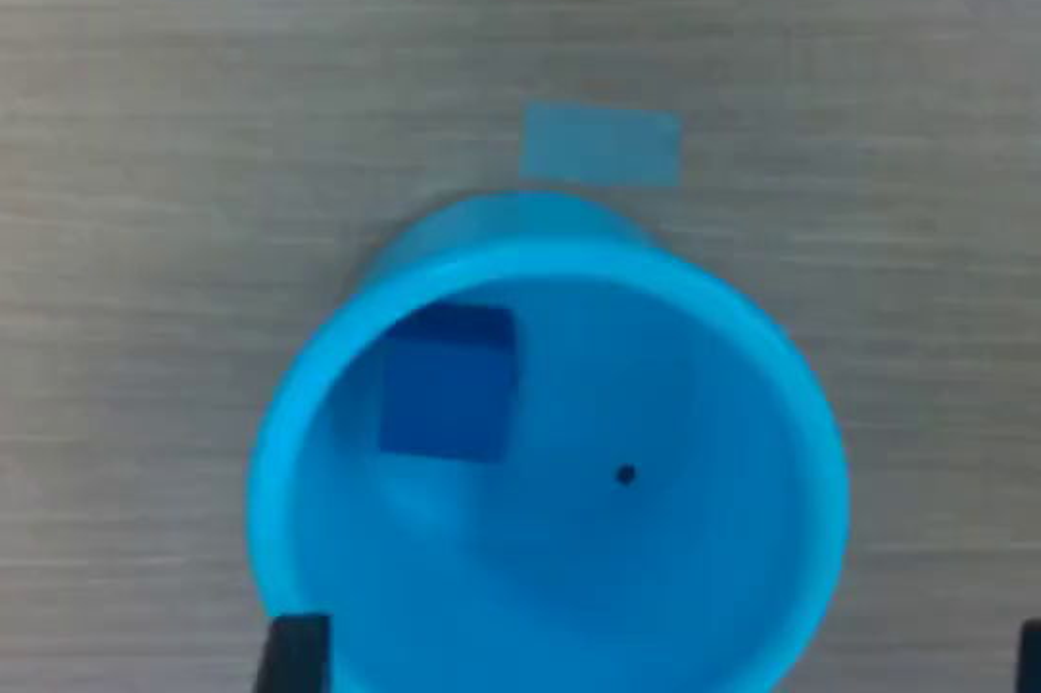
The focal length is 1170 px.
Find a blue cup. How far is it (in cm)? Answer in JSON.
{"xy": [650, 540], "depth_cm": 25.4}
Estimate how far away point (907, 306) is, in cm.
26.2
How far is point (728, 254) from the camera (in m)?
0.26
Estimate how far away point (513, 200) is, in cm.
24.5
